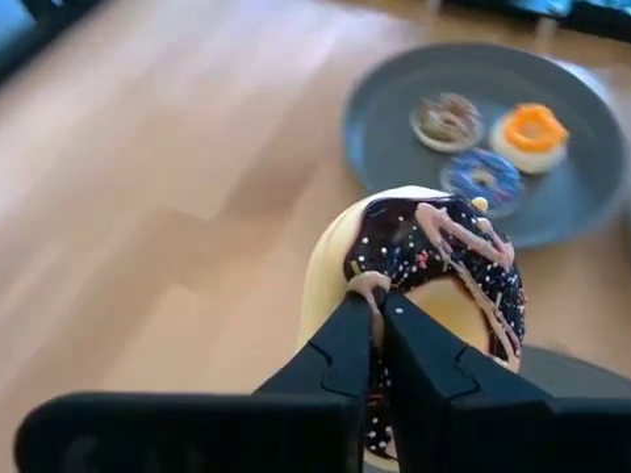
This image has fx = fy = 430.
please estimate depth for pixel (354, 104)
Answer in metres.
0.329 m
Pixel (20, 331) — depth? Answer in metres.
0.258 m
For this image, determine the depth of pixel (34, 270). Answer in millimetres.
281 mm
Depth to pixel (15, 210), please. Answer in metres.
0.307 m
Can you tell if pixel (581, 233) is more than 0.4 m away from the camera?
No
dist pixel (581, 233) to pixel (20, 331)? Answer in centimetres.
36.2 cm
